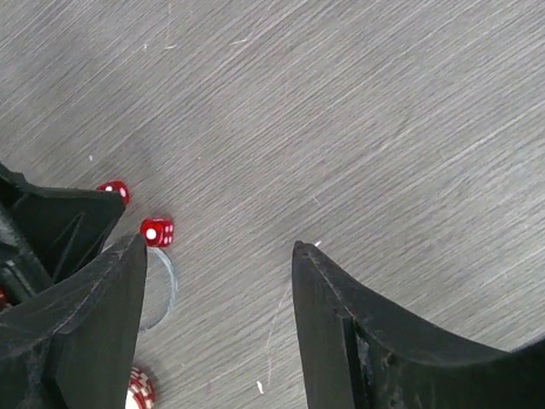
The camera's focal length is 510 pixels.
Q: From the tips of the fingers, how far forward along the approach axis is the dice at 162,238 in centimetres? Round it. Write numbers in words.
A: eleven centimetres
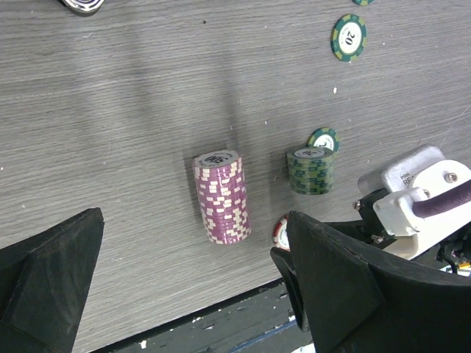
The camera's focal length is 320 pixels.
Q: From the tips of the fingers, how far forward along the approach axis is the green chip at 349,29 in centimetres? Round it. Write numbers in words.
A: twenty centimetres
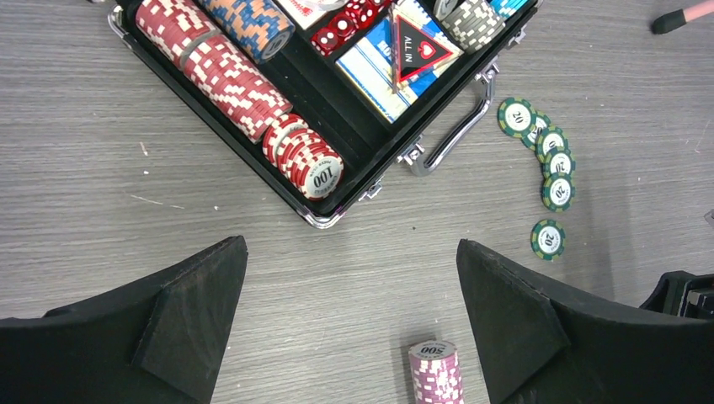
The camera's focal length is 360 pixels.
Q: From the tips of the fingers, how far forward along the approach axis is the green chip at 549,233 in centimetres? Round it. Write numbers in words.
A: twelve centimetres
